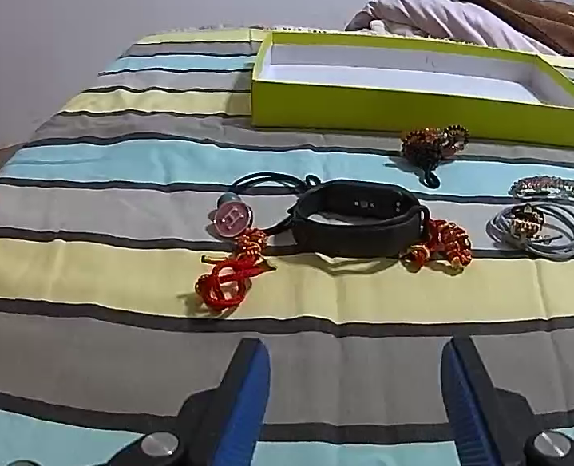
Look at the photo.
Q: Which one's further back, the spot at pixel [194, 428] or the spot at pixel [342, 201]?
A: the spot at pixel [342, 201]
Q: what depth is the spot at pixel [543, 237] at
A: roughly 24.2cm
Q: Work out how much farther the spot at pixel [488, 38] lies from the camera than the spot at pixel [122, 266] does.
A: roughly 45.9cm
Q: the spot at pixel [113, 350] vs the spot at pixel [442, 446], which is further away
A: the spot at pixel [113, 350]
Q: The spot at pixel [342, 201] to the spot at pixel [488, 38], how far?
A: roughly 58.8cm
